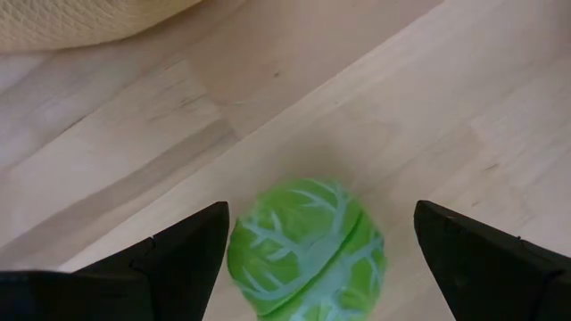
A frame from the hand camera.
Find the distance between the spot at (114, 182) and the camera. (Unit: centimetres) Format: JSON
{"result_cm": 11.1}

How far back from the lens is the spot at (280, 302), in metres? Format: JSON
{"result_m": 0.079}

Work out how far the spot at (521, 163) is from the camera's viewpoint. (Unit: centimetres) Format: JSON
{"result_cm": 11.2}

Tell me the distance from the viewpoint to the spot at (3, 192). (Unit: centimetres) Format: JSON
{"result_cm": 11.2}

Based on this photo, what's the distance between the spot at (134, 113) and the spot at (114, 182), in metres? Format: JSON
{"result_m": 0.028}

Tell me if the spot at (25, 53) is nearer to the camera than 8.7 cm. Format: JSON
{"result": false}

